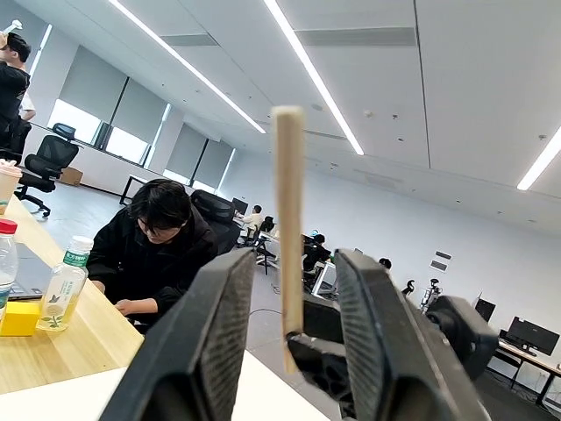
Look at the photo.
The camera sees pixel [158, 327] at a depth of six centimetres.
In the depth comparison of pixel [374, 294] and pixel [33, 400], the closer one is pixel [374, 294].
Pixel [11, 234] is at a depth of forty-four centimetres.
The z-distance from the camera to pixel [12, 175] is one hundred centimetres.
